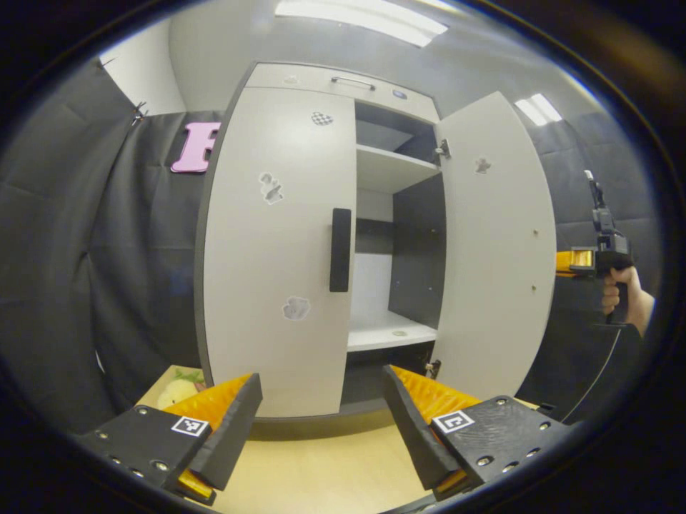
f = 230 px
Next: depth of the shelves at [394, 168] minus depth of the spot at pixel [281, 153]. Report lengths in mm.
Around 153 mm, I think.
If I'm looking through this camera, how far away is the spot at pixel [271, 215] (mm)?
The depth is 363 mm.
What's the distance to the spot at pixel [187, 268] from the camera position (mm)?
Approximately 758 mm.
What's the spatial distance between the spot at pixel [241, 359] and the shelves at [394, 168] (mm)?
583 mm or so.
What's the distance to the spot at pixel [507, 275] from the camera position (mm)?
341 mm.
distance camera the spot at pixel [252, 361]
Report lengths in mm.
I'd estimate 356 mm.
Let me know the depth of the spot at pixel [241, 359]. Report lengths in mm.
Around 350 mm.
